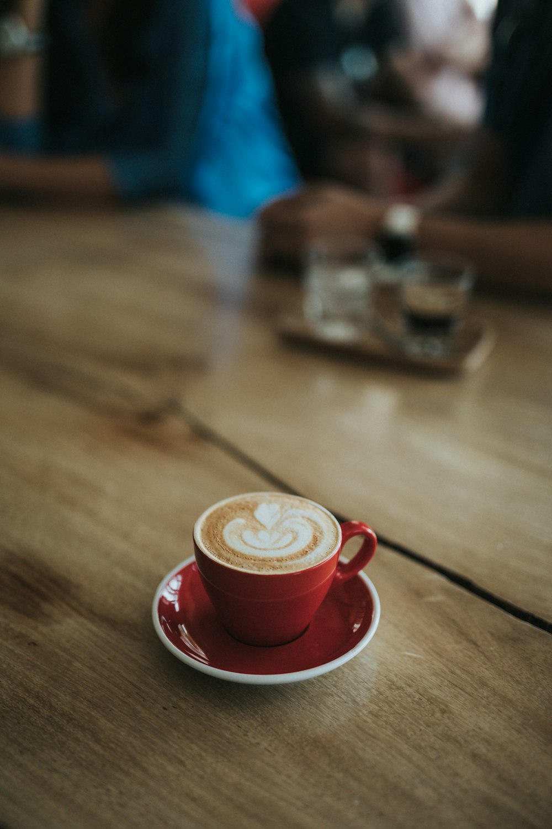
the red saucer depth from viewpoint	67.2 centimetres
the wooden serving tray depth from viewpoint	111.1 centimetres
the espresso shot glass seen at (434, 300) depth from viewpoint	110.3 centimetres
the red coffee cup depth from viewpoint	65.9 centimetres
the clear glass of water seen at (339, 287) depth from viewpoint	117.7 centimetres
the clear glass of water seen at (339, 287) grip opening	7.6 centimetres
object length the wooden serving tray	21.9 centimetres
the espresso shot glass seen at (434, 300) real width	7.3 centimetres
